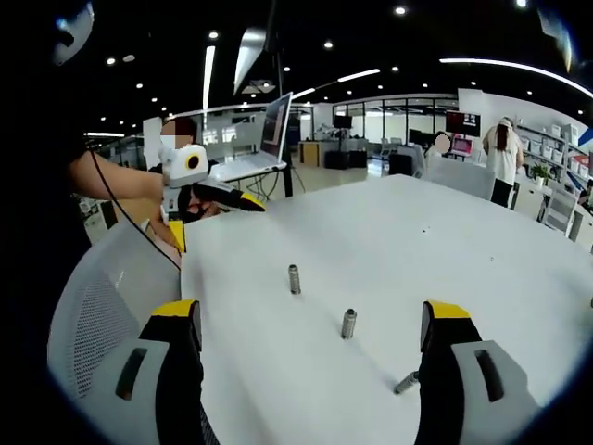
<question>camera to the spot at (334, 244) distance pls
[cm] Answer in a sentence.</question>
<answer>The z-distance from the camera to the spot at (334, 244) is 45.5 centimeters.</answer>
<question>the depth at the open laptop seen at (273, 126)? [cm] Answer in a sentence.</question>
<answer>From where the picture was taken, the open laptop seen at (273, 126) is about 67.8 centimeters away.</answer>
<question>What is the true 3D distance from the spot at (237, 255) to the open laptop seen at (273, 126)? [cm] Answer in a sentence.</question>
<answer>A string stretched from the spot at (237, 255) to the open laptop seen at (273, 126) would measure 50.1 centimeters.</answer>
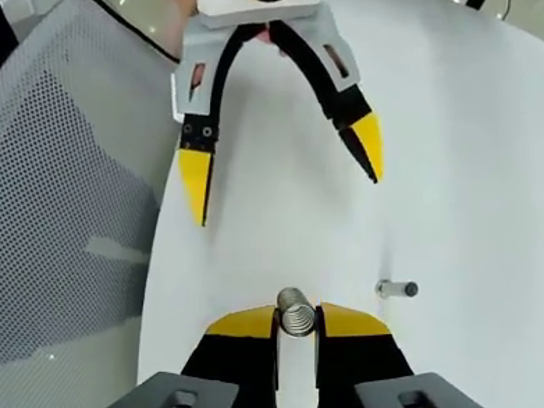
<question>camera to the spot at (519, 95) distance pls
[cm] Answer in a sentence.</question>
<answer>The z-distance from the camera to the spot at (519, 95) is 29.7 centimeters.</answer>
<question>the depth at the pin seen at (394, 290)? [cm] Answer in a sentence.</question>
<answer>From where the picture was taken, the pin seen at (394, 290) is about 20.3 centimeters away.</answer>
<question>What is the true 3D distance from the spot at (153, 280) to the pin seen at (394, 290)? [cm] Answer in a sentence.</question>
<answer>A string stretched from the spot at (153, 280) to the pin seen at (394, 290) would measure 20.3 centimeters.</answer>
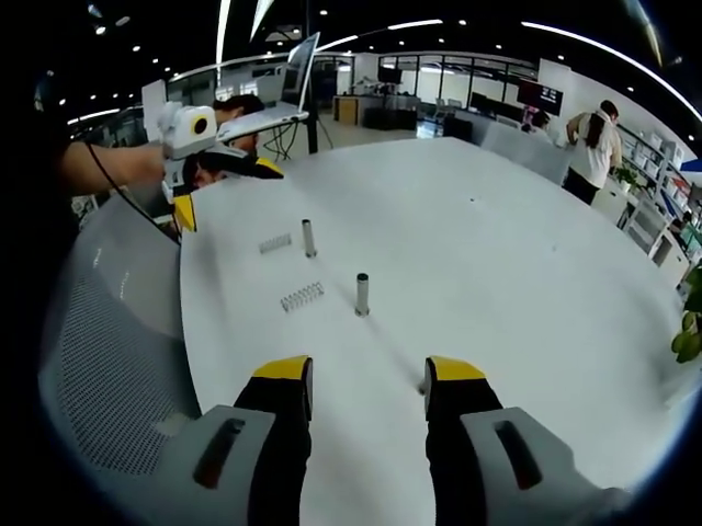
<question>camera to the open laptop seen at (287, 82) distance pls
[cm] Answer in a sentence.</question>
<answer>The z-distance from the camera to the open laptop seen at (287, 82) is 60.6 centimeters.</answer>
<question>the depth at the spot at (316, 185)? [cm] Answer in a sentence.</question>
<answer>From where the picture was taken, the spot at (316, 185) is about 51.4 centimeters away.</answer>
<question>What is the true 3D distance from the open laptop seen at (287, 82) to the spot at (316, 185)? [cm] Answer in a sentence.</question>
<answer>A string stretched from the open laptop seen at (287, 82) to the spot at (316, 185) would measure 47.7 centimeters.</answer>
